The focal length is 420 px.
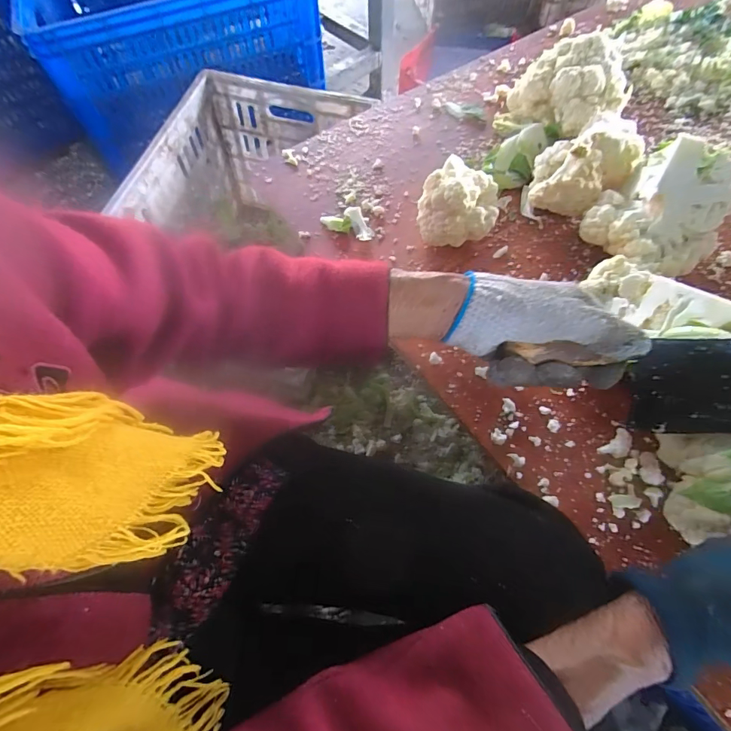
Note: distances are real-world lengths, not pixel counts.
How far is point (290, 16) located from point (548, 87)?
51.4 centimetres

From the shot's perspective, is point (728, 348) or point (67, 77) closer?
point (728, 348)

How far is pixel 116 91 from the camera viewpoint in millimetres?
766

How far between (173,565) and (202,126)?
2.556ft

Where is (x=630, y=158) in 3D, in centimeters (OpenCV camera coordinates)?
(28.7, -22.3, 48.0)

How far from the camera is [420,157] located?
582 mm

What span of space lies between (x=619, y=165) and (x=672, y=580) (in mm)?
427

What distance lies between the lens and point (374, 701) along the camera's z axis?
233 mm

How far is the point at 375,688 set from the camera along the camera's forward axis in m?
0.240

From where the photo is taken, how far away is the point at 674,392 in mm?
327

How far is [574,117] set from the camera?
0.520m

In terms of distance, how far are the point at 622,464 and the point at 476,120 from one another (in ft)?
1.638

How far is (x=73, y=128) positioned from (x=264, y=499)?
1003 mm

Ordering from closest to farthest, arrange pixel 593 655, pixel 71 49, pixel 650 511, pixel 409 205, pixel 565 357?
1. pixel 593 655
2. pixel 565 357
3. pixel 650 511
4. pixel 409 205
5. pixel 71 49

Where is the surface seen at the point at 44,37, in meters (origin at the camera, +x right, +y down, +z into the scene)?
(-0.495, -0.501, 0.662)

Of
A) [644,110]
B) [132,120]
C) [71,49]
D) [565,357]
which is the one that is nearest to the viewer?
[565,357]

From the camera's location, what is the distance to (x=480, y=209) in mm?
458

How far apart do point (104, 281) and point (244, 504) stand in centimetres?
17.8

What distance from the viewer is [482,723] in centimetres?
20.8

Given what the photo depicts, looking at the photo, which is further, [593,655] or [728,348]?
[728,348]

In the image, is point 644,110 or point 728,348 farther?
point 644,110

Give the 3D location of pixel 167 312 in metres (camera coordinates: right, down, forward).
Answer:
(-0.137, -0.036, 0.289)

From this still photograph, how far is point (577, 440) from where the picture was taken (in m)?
0.391
